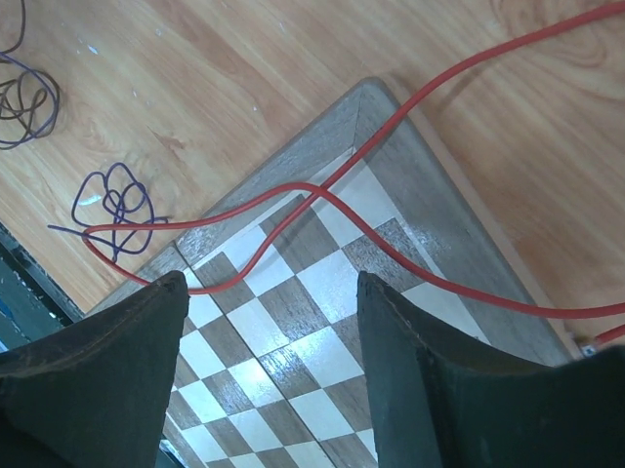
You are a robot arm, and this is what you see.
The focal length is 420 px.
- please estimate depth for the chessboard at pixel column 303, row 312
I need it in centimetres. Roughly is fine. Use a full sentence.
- The chessboard at pixel column 303, row 312 sits 22 centimetres from the camera.
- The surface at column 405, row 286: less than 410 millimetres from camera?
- yep
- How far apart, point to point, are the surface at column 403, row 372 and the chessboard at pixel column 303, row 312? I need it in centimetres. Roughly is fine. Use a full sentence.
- The real-world distance between the surface at column 403, row 372 and the chessboard at pixel column 303, row 312 is approximately 13 centimetres.
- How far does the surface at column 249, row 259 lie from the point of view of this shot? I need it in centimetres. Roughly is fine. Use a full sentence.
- The z-distance from the camera to the surface at column 249, row 259 is 22 centimetres.
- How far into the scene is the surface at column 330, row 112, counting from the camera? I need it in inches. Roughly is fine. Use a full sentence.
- Along the camera's viewing axis, the surface at column 330, row 112 is 7 inches out.
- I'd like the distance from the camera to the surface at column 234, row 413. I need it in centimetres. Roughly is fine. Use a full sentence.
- The surface at column 234, row 413 lies at roughly 27 centimetres from the camera.
